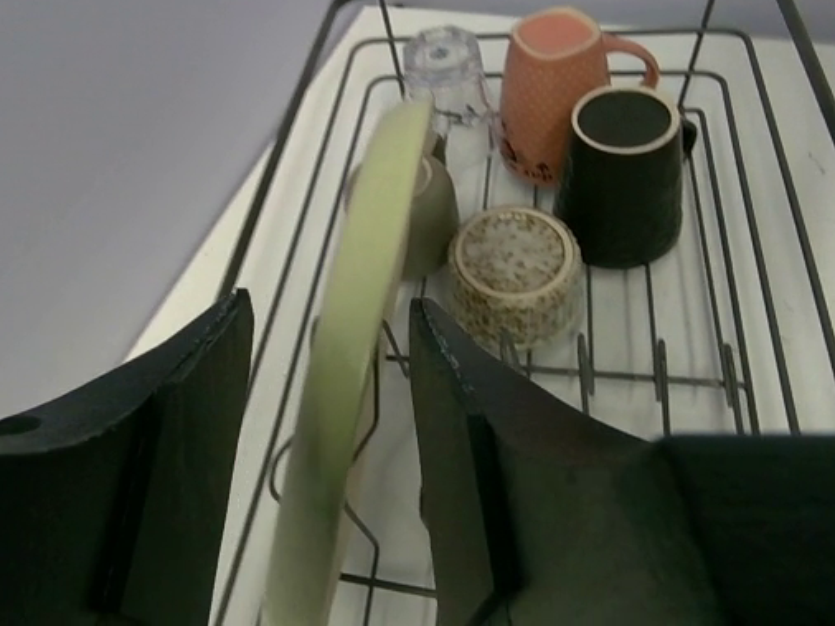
When the dark cup at (626, 164) is moved to the olive cup at (434, 217), does it go right or left in the photo?
left
Compared with the speckled brown cup at (514, 271), is the cream plate at (357, 313) farther from the camera or closer to it?
closer
in this photo, which way does the pink mug at (555, 81) have to slide to end up at the cream plate at (357, 313): right or left?
left
Which way does the pink mug at (555, 81) need to move relative to the camera to reach the cream plate at (357, 313), farther or closer?
closer
